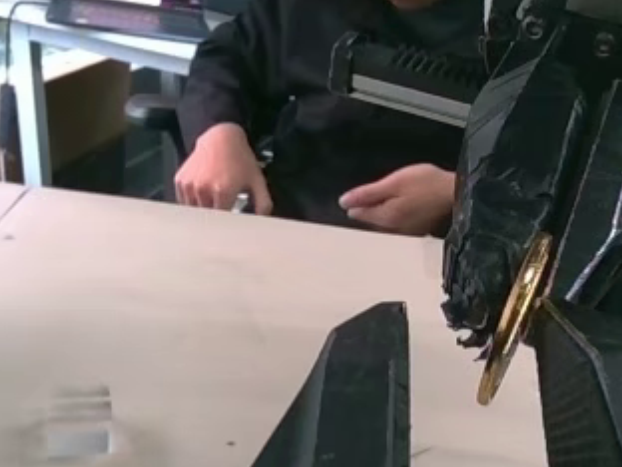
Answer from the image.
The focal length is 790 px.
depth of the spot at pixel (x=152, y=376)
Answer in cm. 42.7 centimeters
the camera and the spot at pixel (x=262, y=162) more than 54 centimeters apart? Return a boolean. true
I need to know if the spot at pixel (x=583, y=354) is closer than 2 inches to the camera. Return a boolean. false
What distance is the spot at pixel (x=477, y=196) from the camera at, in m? 0.110 meters
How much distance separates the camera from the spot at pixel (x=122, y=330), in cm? 46.9 centimeters
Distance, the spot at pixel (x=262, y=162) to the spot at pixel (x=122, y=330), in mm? 544 millimeters
